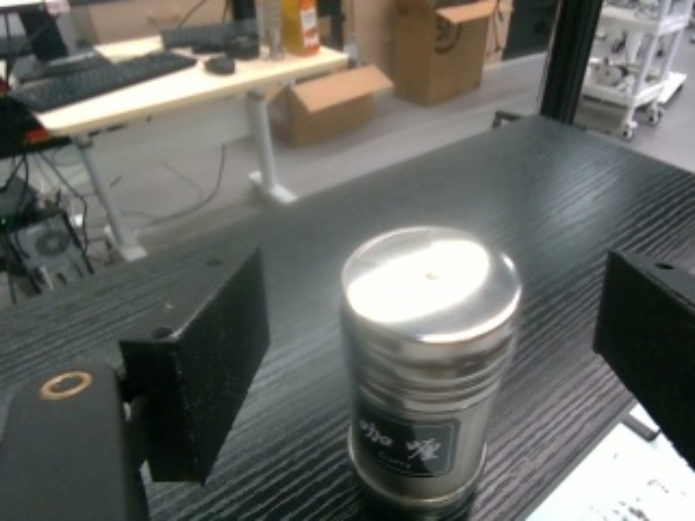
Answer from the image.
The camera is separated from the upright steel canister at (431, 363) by 9 centimetres.
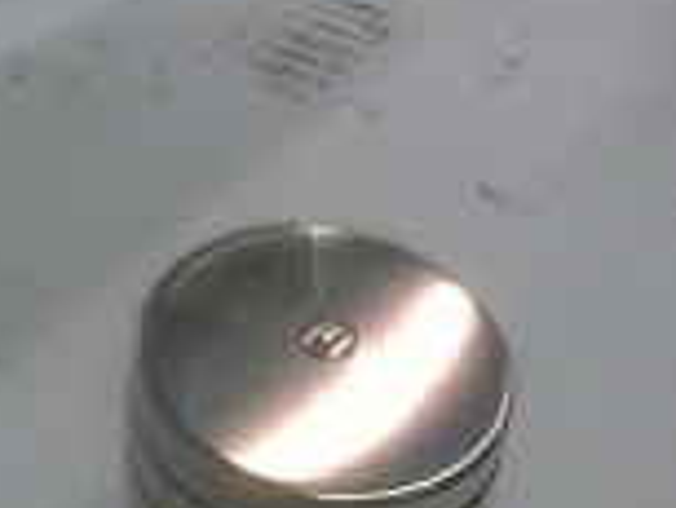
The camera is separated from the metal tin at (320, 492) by 9 centimetres.
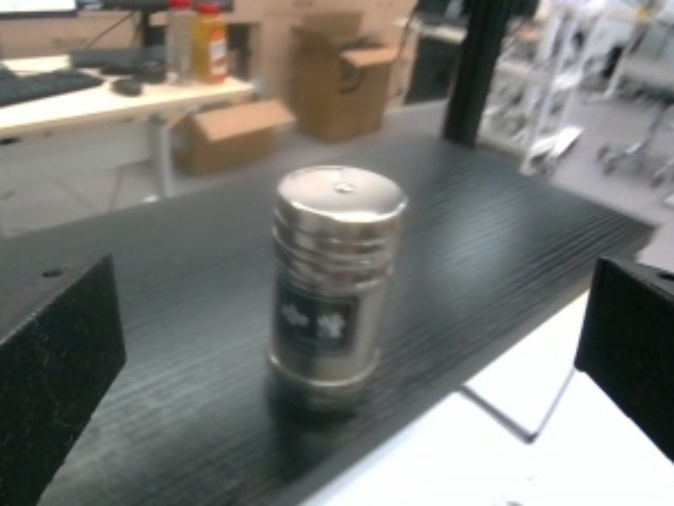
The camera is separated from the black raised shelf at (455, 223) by 32 centimetres.
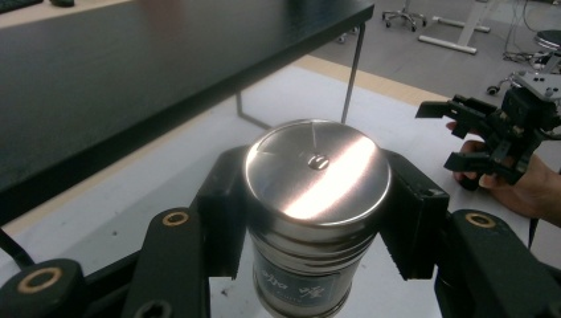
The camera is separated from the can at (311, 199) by 6 centimetres.
